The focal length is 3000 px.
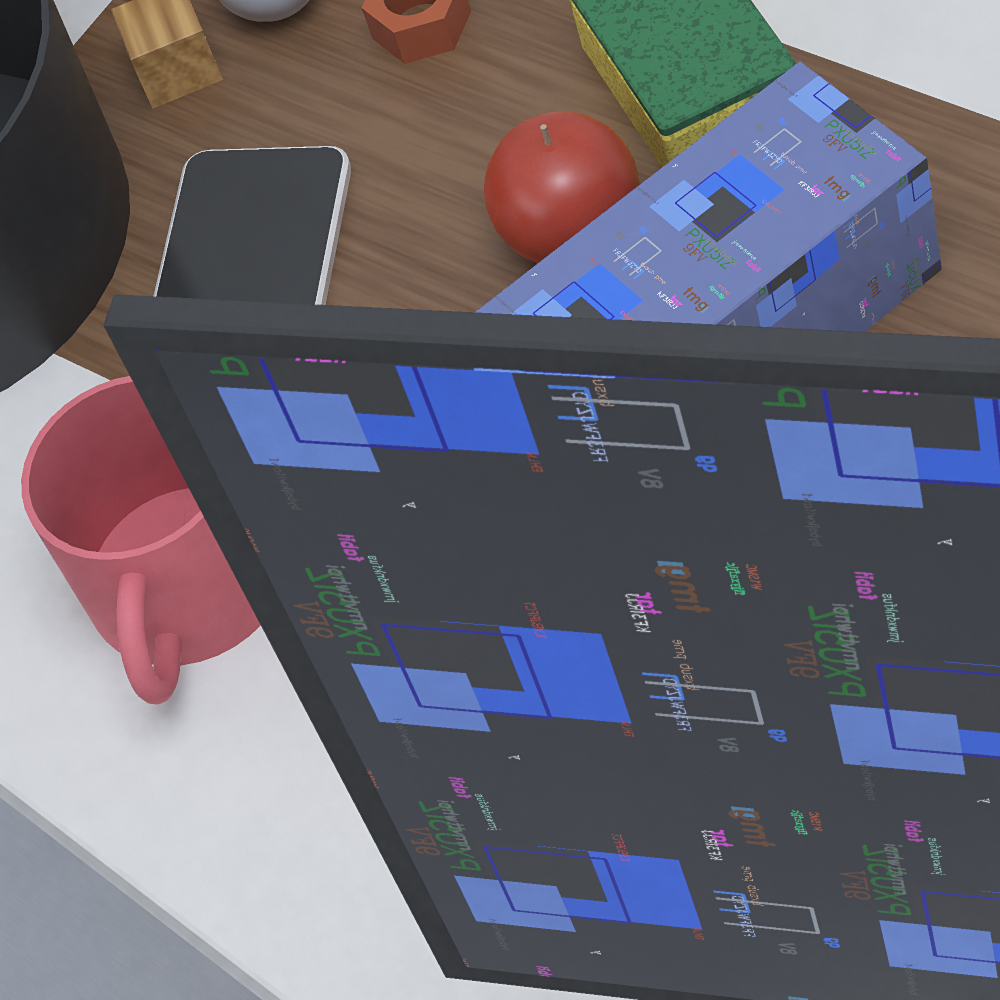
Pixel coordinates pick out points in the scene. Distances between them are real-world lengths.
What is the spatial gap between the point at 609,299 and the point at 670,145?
11.6cm

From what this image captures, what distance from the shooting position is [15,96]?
4.327ft

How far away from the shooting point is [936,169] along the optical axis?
1.199 m

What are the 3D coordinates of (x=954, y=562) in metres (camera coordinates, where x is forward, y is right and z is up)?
(0.625, 0.095, -0.013)

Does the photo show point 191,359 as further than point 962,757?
No

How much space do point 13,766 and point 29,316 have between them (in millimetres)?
193

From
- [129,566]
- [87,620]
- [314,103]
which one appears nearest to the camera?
[129,566]

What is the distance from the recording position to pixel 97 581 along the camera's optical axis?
1.097 m

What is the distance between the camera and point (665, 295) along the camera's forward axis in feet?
3.618

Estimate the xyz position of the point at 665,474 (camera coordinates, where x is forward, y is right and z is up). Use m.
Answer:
(0.619, 0.034, 0.005)

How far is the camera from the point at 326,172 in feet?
4.109

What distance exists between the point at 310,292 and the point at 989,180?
0.276 m

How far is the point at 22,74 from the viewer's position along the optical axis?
4.334 feet

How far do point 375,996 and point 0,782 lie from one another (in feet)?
0.589

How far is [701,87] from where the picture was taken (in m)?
1.196

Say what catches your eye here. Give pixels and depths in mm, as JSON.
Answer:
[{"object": "block", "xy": [166, 48], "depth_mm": 1279}, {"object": "mug", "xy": [126, 504], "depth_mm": 1177}]

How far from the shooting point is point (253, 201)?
4.107ft

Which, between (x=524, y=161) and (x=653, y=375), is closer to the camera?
(x=653, y=375)
